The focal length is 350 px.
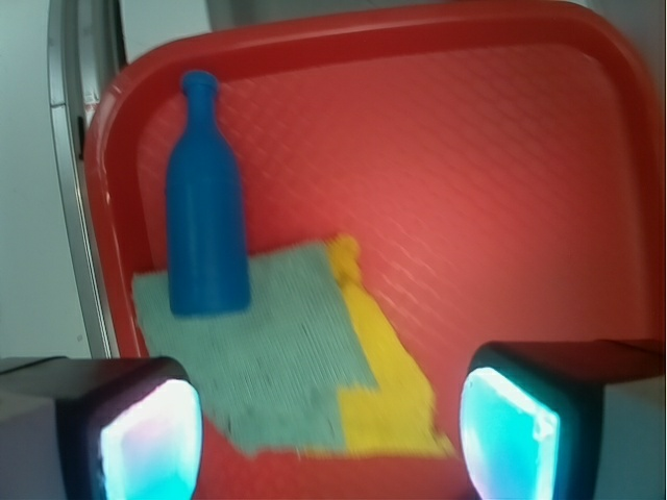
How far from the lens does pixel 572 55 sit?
0.568 feet

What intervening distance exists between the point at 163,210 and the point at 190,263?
1.93 inches

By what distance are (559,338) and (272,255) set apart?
16.0 centimetres

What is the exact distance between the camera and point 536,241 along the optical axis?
0.577 ft

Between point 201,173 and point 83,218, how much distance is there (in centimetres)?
7.3

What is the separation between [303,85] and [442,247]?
4.18 inches

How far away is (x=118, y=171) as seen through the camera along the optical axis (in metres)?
0.160

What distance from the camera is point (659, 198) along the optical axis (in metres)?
0.168

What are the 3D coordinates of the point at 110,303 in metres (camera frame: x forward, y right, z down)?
(0.158, -0.097, 0.023)

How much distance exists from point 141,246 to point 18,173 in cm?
7.8

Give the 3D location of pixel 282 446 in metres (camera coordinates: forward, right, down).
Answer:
(0.155, -0.016, 0.088)

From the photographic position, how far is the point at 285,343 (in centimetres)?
15.0

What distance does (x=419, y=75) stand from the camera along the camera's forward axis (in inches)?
6.69

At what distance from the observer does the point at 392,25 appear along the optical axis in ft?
0.529

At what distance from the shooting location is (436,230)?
173mm

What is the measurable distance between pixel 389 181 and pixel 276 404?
0.387 feet

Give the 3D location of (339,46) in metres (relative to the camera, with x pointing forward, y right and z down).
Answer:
(0.163, 0.011, -0.101)

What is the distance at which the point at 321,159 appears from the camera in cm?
16.9
